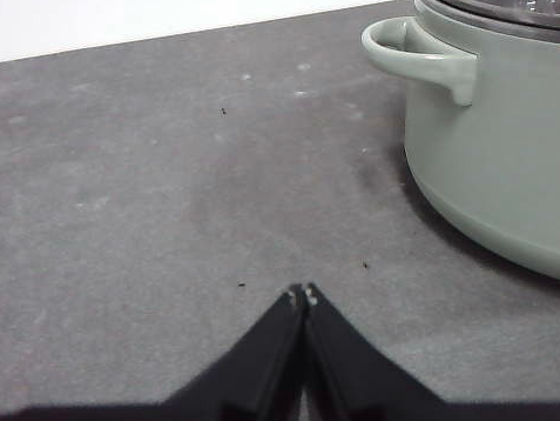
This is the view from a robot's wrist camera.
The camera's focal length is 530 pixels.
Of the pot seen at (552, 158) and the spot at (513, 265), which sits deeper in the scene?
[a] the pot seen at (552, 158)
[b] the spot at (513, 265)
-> b
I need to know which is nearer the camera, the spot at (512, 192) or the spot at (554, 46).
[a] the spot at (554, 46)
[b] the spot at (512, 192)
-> a
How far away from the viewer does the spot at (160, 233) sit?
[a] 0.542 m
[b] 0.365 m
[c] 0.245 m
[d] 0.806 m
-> b
